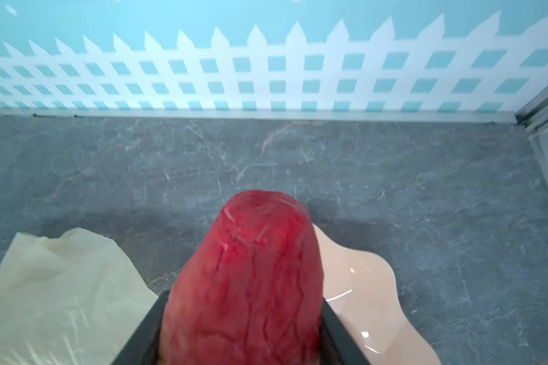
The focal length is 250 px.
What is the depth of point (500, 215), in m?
0.354
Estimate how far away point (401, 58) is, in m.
0.382
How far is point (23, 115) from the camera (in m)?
0.631
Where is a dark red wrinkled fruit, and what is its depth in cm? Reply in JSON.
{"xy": [240, 335], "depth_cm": 6.3}
